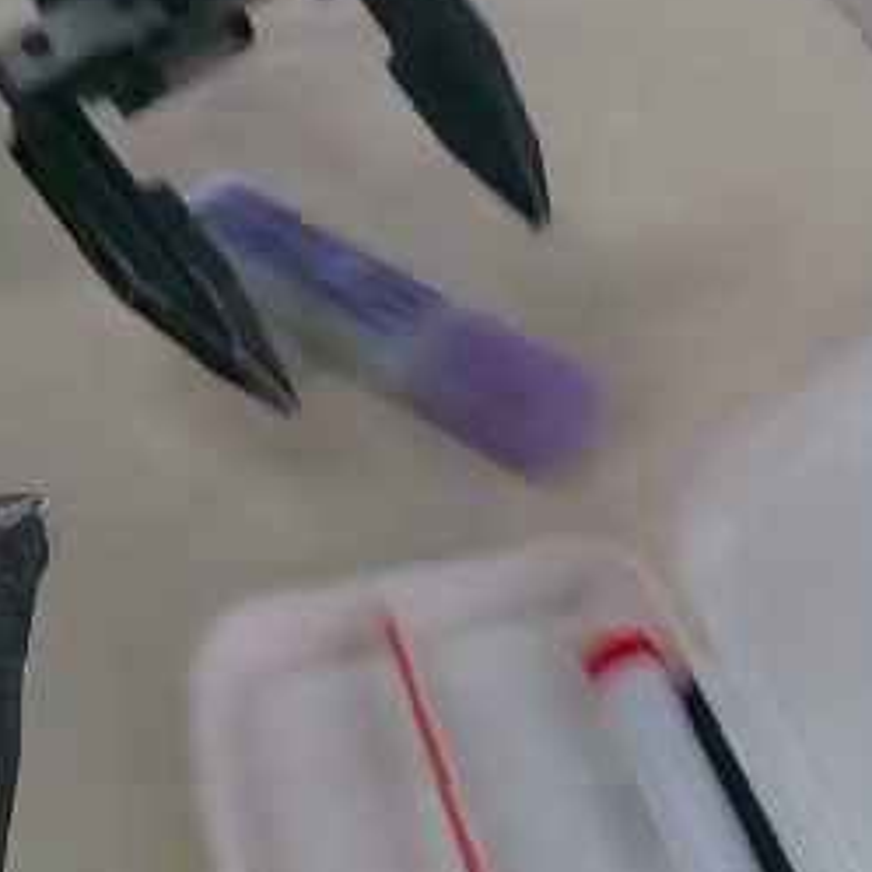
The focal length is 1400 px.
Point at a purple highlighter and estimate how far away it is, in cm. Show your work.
Position in the image: (450, 358)
Endpoints: (357, 375), (411, 277)
Apparent size = sqrt((411 - 357)**2 + (375 - 277)**2) = 112 px
Actual size ~ 2.5 cm
Depth = focal length * actual size / apparent size = 1400 * 2.5 / 112 = 31.2 cm
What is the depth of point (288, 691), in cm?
24.9
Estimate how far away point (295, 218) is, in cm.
32.6
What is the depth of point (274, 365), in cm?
27.2
